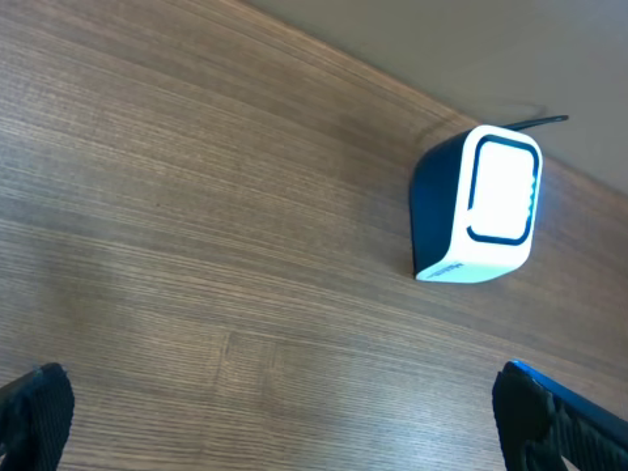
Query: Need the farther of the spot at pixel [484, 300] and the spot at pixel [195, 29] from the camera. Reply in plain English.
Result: The spot at pixel [484, 300] is the more distant one.
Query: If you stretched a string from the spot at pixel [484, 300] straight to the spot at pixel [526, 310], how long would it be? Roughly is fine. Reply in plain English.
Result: 6 cm or so.
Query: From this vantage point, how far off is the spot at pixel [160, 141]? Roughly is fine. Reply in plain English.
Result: 31 cm.
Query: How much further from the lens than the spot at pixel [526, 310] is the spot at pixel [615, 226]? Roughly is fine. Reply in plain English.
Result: By about 11 cm.
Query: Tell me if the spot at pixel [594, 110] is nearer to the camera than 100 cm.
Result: yes
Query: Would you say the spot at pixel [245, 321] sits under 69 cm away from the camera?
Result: yes
